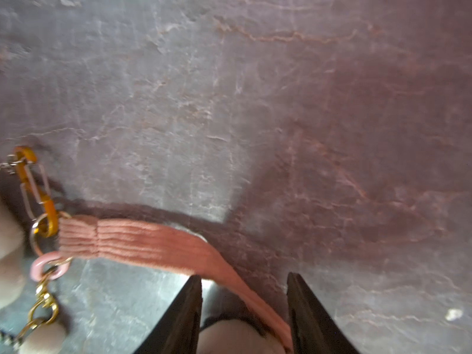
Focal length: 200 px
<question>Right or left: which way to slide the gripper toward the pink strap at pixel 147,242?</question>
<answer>Left, that's it.</answer>
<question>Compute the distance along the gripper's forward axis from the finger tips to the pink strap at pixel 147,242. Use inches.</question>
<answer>About 0.8 inches.</answer>
